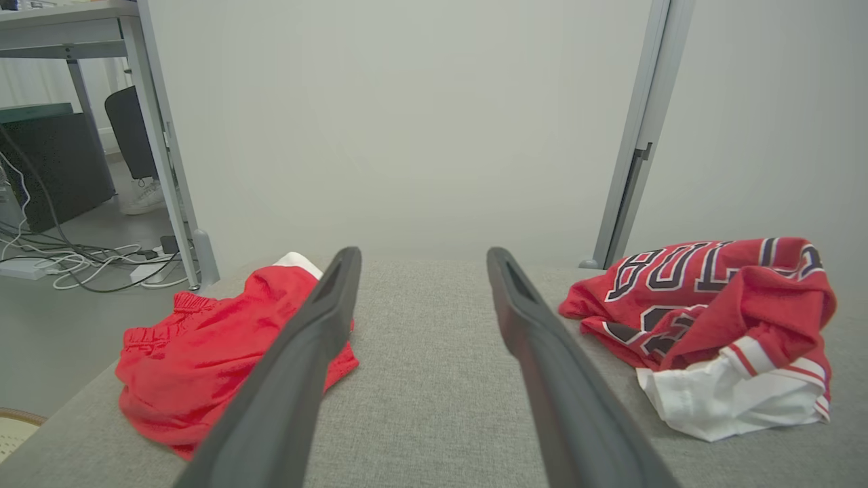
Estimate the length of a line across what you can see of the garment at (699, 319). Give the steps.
Real span ≈ 14.1 cm
Endpoints: (686, 243), (720, 438)
Apparent span = √((720 - 686)² + (438 - 243)²) = 198 px
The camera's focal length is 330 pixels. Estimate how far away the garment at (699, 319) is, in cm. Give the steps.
Distance from the camera = focal length · real span / apparent span = 330 · 14.1 / 198 = 23.5 cm
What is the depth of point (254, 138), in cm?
72.6
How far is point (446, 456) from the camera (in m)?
0.211
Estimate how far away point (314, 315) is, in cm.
7.7
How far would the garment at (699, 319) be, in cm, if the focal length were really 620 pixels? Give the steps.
Distance from the camera = focal length · real span / apparent span = 620 · 14.1 / 198 = 44.2 cm
